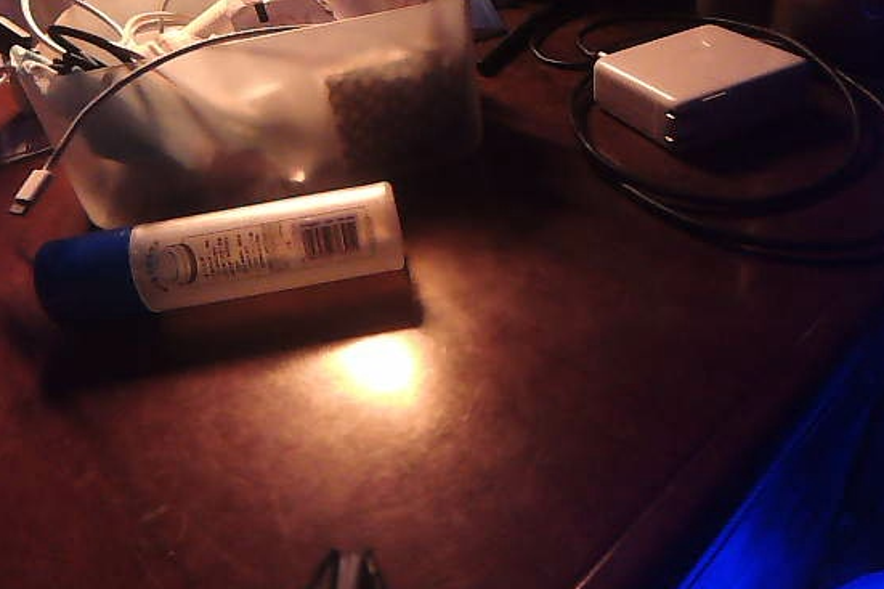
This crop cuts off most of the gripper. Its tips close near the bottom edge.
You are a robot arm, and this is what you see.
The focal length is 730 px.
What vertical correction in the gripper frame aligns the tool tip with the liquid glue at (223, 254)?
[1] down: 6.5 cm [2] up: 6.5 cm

1

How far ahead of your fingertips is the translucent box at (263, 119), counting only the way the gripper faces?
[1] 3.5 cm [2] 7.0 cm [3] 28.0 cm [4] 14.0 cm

3

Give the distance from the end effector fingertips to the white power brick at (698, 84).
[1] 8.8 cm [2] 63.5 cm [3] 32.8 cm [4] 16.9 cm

3

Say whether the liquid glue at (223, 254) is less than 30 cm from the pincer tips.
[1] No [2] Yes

2

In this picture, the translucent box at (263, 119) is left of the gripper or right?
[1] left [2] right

1

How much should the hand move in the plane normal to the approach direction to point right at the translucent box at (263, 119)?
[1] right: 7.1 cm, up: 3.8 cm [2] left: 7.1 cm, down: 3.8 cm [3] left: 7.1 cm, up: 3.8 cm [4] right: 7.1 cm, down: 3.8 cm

2

